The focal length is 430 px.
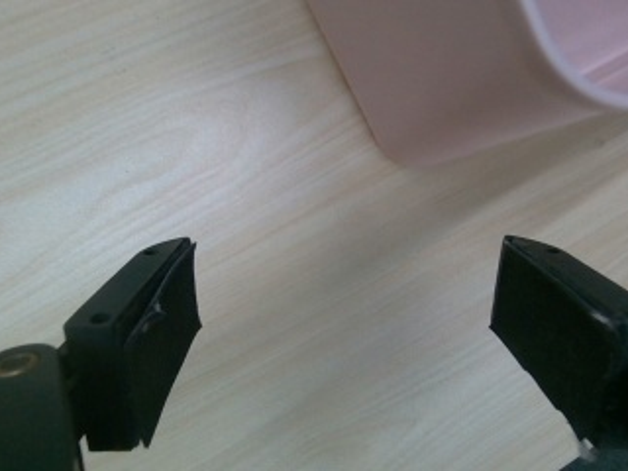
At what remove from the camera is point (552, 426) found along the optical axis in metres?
0.239

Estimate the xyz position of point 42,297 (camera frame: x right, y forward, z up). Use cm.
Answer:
(-12.3, 18.9, -2.8)

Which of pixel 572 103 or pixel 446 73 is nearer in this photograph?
pixel 572 103

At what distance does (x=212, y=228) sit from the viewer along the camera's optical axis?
20.3 cm

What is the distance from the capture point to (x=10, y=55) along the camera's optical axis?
18.5cm

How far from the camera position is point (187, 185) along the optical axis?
0.200 meters

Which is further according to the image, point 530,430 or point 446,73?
point 530,430

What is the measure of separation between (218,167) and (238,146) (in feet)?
0.046

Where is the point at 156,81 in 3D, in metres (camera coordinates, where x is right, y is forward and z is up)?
(-0.074, 0.196, 0.072)

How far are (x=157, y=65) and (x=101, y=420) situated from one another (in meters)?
0.174

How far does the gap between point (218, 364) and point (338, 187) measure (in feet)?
0.342

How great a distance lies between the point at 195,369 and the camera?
7.98 inches

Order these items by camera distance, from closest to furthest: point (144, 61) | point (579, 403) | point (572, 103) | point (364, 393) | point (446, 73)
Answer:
point (579, 403)
point (572, 103)
point (446, 73)
point (144, 61)
point (364, 393)

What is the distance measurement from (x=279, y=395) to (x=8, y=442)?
17.2 centimetres

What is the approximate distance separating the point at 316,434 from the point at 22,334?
5.78 inches

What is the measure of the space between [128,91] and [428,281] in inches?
6.85

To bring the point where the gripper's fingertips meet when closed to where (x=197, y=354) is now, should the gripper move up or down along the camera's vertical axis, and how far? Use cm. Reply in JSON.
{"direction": "down", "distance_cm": 4.9}

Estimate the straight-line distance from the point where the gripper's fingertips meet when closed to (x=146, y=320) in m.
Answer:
0.055

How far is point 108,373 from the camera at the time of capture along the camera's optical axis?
6.5cm

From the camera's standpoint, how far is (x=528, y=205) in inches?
9.18

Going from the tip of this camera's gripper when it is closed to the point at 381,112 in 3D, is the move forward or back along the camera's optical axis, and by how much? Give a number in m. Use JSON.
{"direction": "forward", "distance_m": 0.073}

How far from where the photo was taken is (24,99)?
0.186m

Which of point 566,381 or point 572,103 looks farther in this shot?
point 572,103

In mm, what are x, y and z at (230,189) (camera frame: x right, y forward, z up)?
(-40, 204, 22)

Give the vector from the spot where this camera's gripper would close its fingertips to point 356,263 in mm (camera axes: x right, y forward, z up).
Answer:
(14, 102, -7)

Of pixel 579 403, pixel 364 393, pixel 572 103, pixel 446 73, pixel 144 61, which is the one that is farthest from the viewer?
pixel 364 393

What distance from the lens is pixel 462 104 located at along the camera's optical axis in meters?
0.132
